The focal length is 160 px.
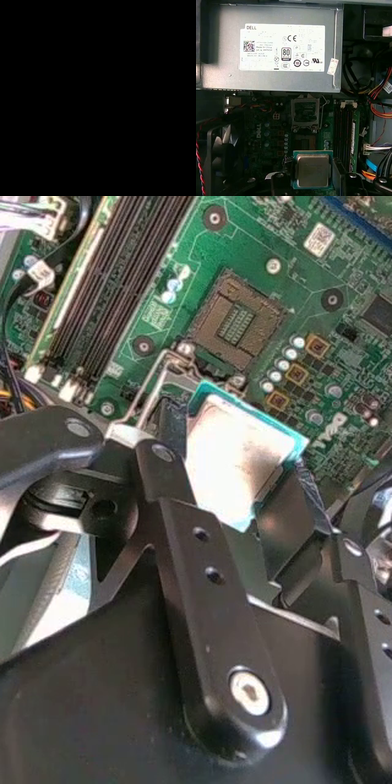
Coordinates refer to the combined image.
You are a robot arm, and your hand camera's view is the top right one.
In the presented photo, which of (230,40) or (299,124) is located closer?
(230,40)

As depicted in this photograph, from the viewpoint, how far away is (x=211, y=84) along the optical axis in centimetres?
15.2

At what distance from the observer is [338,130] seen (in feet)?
0.946

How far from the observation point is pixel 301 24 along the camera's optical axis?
0.488ft

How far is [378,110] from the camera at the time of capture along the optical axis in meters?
0.272

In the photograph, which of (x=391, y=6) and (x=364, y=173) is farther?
(x=364, y=173)

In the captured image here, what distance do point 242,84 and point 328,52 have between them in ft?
0.278

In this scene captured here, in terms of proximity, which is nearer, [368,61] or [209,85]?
[209,85]

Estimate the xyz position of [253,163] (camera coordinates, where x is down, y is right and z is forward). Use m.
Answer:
(0.119, -0.073, 0.298)

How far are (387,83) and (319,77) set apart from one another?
6.26 inches

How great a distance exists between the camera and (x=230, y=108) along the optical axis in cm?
26.6

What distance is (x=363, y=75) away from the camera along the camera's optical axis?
0.299 m

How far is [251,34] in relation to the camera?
0.150 meters

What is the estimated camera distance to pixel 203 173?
0.147 metres

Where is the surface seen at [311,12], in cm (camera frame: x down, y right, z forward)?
(-7.8, 1.6, 14.8)

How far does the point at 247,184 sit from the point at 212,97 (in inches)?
6.08

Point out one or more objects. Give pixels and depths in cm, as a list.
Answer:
- black fan (222, 151): 18.9 cm
- grey power supply (275, 82): 15.1 cm
- open socket (305, 113): 28.0 cm
- cpu (312, 169): 14.8 cm
